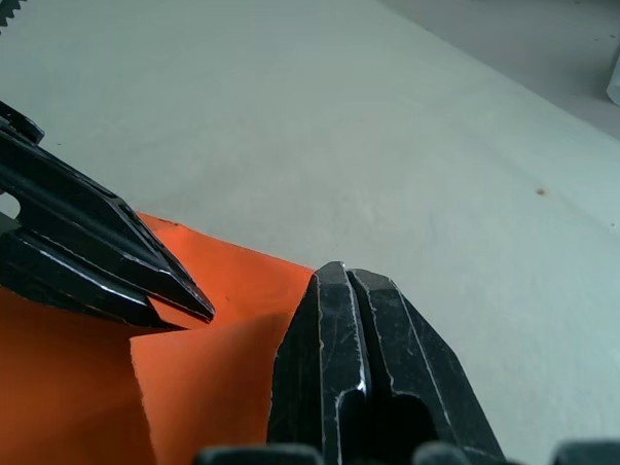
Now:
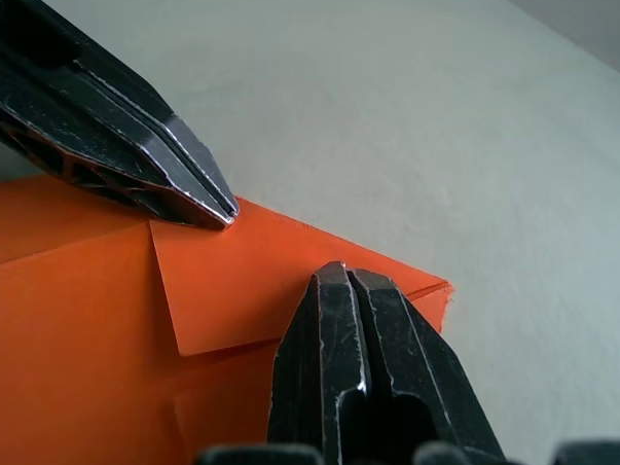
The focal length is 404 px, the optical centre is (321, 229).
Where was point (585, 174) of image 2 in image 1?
[491, 179]
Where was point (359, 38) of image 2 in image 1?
[291, 80]
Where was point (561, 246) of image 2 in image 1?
[469, 245]
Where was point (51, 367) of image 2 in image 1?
[33, 397]
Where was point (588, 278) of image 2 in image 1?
[492, 270]
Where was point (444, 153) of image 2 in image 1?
[367, 176]
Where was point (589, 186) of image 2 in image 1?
[494, 190]
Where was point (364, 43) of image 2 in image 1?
[295, 84]
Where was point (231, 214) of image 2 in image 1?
moved
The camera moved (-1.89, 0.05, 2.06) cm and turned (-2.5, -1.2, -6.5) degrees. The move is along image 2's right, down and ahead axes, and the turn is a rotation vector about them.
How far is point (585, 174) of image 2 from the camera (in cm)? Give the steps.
Match in image 1: (491, 179)
Lens distortion: small
Without the rotation = (491, 179) rotated by (2.5, 1.2, 6.5) degrees = (508, 181)
Disparity in x = 508 − 585 = -77 px
Pixels from centre = 508 − 321 = 187 px
Depth = (focal length × move right − pixels from centre × move ahead) / disparity = (404 × (-1.89) − 187 × 2.06) / (-77) = (-763.56 − 385.22) / (-77) = -1148.78 / (-77) = 14.9 cm
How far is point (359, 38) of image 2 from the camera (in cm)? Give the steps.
Match in image 1: (291, 80)
Lens distortion: small
Without the rotation = (291, 80) rotated by (2.5, 1.2, 6.5) degrees = (317, 58)
Disparity in x = 317 − 359 = -42 px
Pixels from centre = 317 − 321 = -4 px
Depth = (focal length × move right − pixels from centre × move ahead) / disparity = (404 × (-1.89) − (-4) × 2.06) / (-42) = (-763.56 − (-8.24)) / (-42) = -755.32 / (-42) = 18.0 cm
